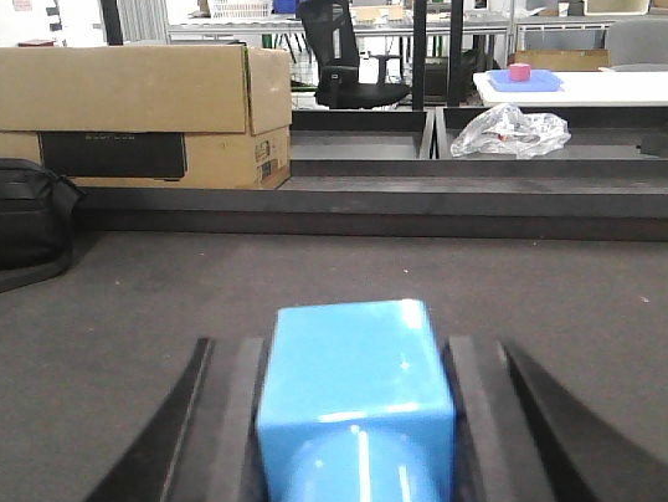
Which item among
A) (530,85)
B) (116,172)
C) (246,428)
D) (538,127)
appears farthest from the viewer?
(530,85)

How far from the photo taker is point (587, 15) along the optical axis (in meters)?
3.431

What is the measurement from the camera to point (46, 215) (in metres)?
0.890

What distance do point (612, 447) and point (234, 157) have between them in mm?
912

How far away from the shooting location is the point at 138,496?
78 mm

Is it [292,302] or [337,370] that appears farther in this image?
[292,302]

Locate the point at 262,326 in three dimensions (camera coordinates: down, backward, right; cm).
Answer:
(8.9, -74.1, -8.5)

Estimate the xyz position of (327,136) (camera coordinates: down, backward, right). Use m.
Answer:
(-0.330, -1.747, -0.020)

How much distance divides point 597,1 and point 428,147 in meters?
2.585

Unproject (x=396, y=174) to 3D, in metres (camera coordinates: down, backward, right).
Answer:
(-0.149, -1.192, 0.122)

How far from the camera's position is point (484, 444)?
0.279 feet

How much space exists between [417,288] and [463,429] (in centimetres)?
71.6

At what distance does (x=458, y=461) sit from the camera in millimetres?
87

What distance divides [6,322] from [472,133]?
3.870 ft

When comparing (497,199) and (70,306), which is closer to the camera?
(70,306)

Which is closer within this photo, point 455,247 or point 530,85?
point 455,247

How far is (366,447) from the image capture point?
8.5 cm

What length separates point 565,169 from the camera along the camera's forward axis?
118.4 centimetres

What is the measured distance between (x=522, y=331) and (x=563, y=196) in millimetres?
266

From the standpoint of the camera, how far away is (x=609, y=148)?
1.543m

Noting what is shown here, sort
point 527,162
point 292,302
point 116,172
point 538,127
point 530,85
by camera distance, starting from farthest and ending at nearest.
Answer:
point 530,85 → point 538,127 → point 527,162 → point 116,172 → point 292,302

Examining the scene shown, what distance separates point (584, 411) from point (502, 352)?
1.6 centimetres

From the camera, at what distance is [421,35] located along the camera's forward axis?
1757 millimetres
